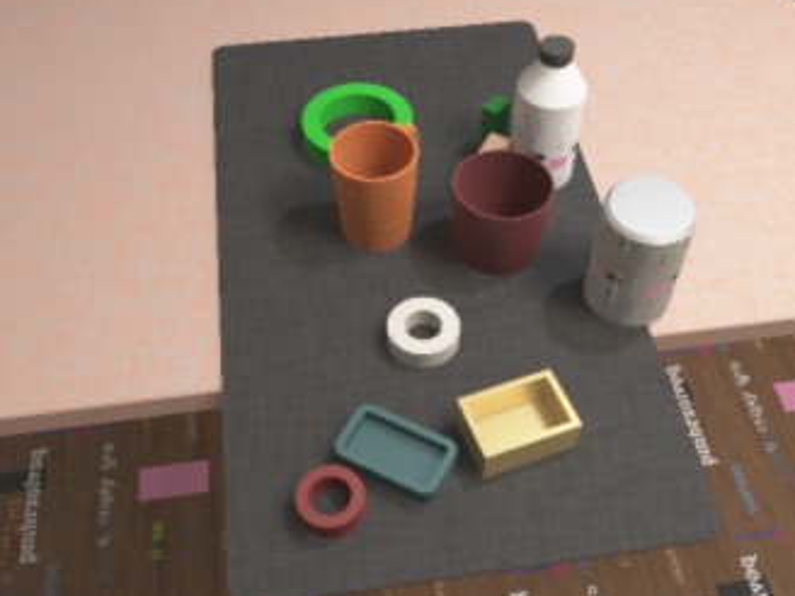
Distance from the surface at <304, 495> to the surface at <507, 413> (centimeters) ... 17.3 centimetres
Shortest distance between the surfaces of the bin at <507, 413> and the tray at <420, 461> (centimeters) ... 1.3 centimetres
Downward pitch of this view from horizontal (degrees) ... 50°
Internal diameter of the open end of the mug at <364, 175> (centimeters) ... 7.0 centimetres
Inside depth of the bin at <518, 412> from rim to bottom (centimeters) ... 2.6 centimetres
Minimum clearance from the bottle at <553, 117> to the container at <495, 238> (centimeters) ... 3.9 centimetres
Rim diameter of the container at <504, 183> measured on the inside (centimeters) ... 8.2 centimetres
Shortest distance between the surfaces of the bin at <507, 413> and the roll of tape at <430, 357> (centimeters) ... 5.5 centimetres
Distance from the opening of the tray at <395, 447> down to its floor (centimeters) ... 1.1 centimetres
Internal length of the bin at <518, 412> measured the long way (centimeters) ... 6.8 centimetres
